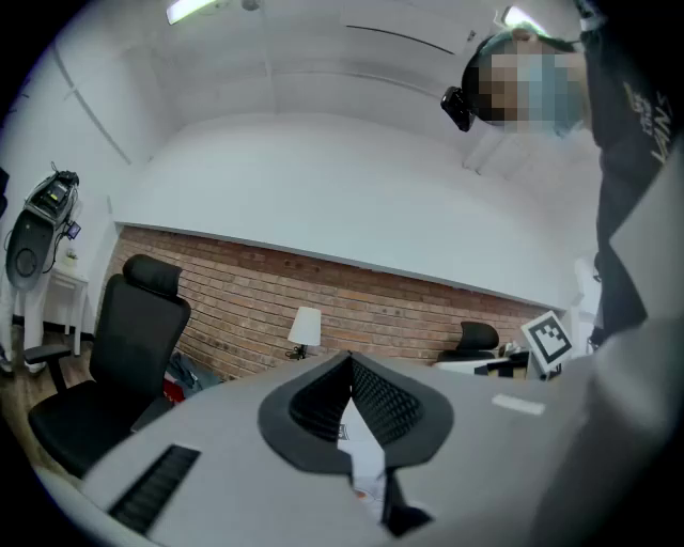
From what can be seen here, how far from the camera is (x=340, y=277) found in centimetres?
98.5

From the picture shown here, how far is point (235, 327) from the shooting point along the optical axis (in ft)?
2.749

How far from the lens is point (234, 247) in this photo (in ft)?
3.223

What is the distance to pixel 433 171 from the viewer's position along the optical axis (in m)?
1.182

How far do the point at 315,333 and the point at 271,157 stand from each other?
1.347m

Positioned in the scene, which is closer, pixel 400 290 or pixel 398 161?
pixel 400 290

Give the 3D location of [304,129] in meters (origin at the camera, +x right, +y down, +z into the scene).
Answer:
(-0.381, -1.373, 1.221)

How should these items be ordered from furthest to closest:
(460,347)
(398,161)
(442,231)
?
(398,161) > (442,231) > (460,347)

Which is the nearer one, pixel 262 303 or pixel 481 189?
pixel 262 303

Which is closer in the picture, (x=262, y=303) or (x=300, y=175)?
(x=262, y=303)

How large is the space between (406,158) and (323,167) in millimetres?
748

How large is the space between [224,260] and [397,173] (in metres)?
1.416

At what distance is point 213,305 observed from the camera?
0.860 m

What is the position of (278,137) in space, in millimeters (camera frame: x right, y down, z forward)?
(-603, -1254, 1168)

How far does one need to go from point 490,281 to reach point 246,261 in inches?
66.02

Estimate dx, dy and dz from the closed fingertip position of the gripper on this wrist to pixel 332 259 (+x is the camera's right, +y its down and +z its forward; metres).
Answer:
(-0.070, -0.133, 0.800)

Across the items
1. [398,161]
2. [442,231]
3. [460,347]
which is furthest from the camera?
[398,161]

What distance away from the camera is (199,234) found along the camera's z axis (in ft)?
2.898

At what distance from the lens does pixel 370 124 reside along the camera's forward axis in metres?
1.329

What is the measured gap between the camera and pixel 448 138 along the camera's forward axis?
130.3cm

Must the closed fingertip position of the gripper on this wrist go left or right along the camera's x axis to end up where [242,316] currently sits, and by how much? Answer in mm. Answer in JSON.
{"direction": "left", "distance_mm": 620}

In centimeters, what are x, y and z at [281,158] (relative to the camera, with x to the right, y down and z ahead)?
(-49.4, -91.0, 107.8)

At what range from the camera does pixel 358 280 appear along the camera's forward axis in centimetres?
98.9

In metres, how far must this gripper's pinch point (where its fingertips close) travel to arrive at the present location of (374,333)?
0.865

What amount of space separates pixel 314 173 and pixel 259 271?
0.786 m

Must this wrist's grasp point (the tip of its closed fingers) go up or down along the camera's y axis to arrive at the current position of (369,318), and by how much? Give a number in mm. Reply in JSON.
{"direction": "down", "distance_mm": 217}

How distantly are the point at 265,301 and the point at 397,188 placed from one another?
117.3cm
